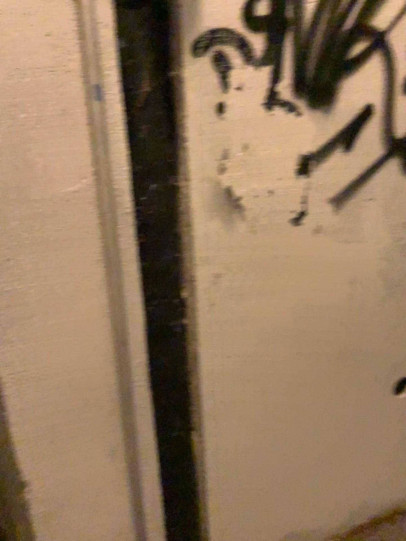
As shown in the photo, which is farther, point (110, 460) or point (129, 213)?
point (110, 460)

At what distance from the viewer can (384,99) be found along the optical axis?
1.07 meters

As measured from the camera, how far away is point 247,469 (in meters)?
1.29

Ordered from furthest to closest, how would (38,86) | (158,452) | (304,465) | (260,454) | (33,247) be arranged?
(304,465) > (260,454) > (158,452) > (33,247) > (38,86)

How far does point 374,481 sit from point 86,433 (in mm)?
1098

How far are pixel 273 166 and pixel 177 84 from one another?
0.93 feet

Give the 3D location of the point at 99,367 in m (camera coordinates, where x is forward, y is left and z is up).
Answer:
(0.99, 0.23, -0.23)

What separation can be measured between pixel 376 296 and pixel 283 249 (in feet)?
1.12

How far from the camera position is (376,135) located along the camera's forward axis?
1103mm

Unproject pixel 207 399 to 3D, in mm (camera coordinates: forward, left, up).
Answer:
(1151, -13, -344)

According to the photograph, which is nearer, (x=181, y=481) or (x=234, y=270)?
(x=234, y=270)

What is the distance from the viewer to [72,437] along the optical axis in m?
1.01

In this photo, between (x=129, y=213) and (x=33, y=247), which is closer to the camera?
(x=33, y=247)

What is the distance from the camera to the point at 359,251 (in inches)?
46.9

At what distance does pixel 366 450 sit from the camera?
4.96 feet

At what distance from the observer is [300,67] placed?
1022 mm

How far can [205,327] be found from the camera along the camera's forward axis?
1.09m

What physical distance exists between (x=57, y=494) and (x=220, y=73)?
99 cm

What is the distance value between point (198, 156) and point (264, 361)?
56 centimetres

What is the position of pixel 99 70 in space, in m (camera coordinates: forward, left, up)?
(0.82, 0.19, 0.36)

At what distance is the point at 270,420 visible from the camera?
127 centimetres

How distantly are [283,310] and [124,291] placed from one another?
433 mm

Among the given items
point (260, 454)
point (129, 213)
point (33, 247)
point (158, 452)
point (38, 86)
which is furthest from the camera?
point (260, 454)
